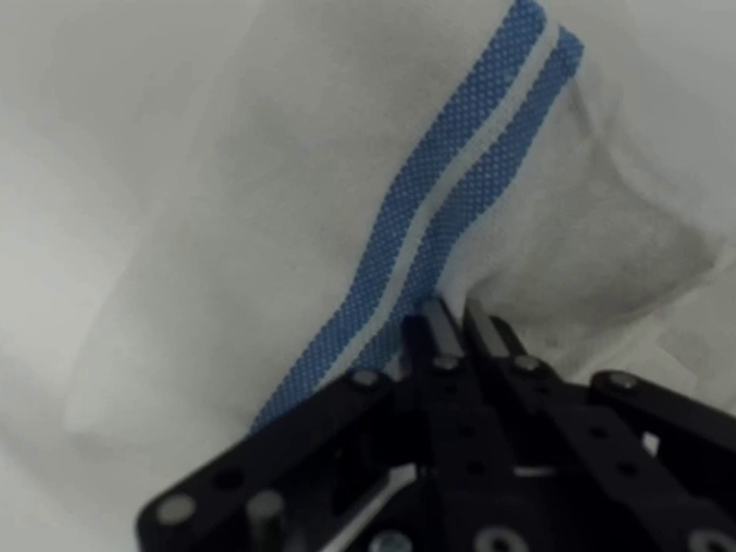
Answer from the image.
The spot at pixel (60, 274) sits 17 centimetres from the camera.
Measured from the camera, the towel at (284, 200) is 17 centimetres away.
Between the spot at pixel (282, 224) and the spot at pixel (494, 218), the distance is 6 centimetres.
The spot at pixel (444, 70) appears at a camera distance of 15 centimetres.
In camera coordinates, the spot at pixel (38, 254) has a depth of 17 centimetres.
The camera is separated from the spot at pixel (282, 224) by 17 centimetres.
